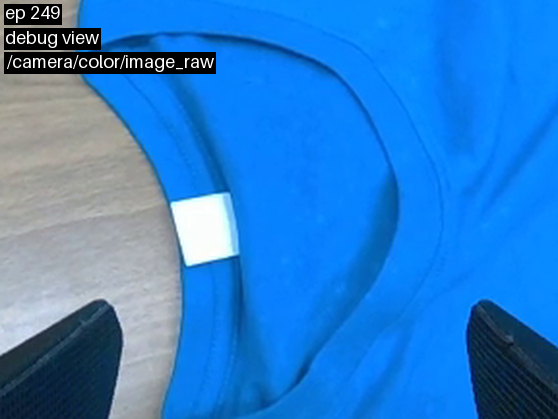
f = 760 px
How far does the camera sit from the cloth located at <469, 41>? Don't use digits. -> Three hundred thirty millimetres
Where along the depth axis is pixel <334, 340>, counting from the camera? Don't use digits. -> Two hundred ninety-three millimetres
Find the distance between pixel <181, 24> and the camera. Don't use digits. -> Three hundred twelve millimetres
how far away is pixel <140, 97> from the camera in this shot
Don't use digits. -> Three hundred seven millimetres
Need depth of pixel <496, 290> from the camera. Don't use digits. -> Three hundred nine millimetres
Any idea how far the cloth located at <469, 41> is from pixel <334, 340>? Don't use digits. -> One hundred forty-four millimetres
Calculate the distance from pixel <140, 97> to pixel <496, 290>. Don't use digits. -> One hundred sixty-five millimetres
